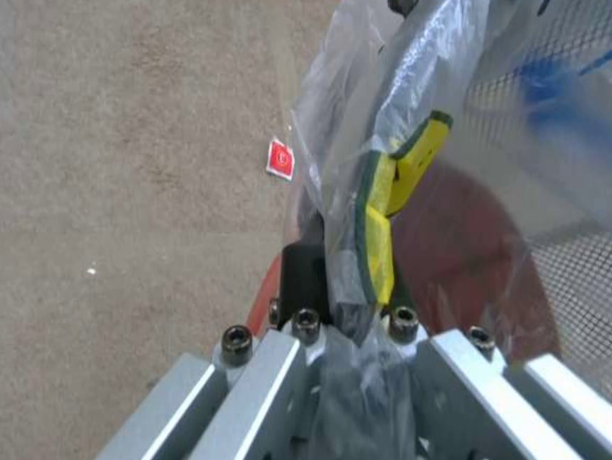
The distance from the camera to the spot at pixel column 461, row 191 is 21 cm.
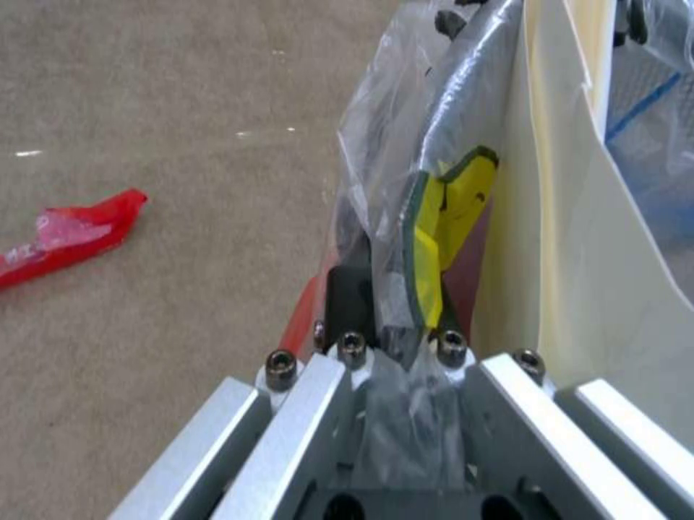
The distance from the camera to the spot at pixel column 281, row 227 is 58 cm.
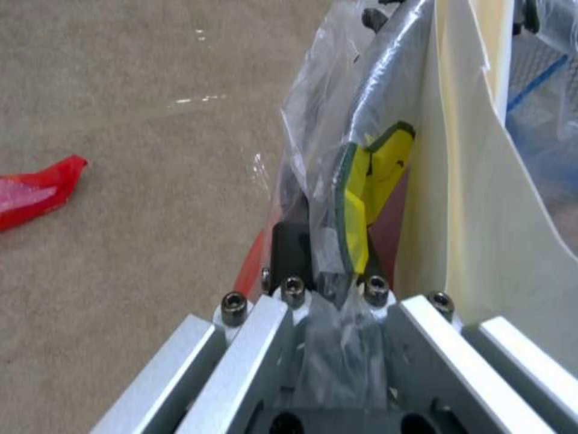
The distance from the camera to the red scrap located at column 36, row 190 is 44 cm.
